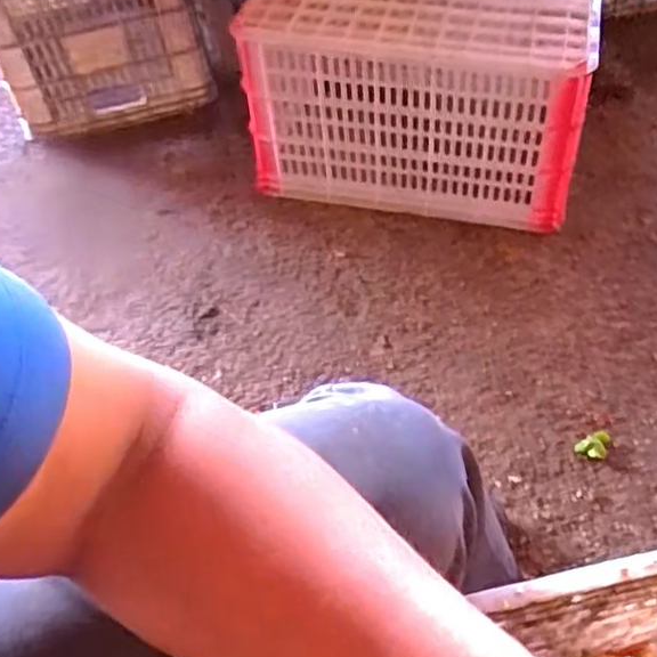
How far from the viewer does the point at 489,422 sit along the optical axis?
0.925m

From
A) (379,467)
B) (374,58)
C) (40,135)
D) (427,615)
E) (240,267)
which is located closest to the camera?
(427,615)

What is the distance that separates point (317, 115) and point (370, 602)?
0.926 m

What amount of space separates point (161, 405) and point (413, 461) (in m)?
0.131

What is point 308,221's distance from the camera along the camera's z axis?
116.0 cm

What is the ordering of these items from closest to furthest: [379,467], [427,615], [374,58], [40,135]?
[427,615] < [379,467] < [374,58] < [40,135]

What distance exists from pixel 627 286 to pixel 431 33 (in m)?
0.456

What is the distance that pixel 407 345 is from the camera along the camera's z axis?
1012mm

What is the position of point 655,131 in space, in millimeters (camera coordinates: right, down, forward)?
(575, -346, 1239)

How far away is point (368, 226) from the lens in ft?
3.785

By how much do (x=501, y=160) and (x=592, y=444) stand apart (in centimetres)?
43.2

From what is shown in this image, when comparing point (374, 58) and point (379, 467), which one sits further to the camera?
point (374, 58)

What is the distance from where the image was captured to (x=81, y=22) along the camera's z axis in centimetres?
123.0

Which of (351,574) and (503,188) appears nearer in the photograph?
(351,574)

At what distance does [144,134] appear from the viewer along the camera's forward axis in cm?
134.7

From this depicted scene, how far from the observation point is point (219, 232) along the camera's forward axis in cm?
118.1

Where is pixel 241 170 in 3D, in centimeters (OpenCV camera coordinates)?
(-14.3, -26.3, 123.3)

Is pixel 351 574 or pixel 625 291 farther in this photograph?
pixel 625 291

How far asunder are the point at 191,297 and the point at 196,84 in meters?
0.468

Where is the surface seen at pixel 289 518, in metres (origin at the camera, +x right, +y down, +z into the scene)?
(-0.014, 0.068, 0.272)

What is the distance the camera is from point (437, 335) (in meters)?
1.015

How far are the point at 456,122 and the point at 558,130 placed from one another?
14.4 centimetres

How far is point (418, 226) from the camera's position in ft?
3.766
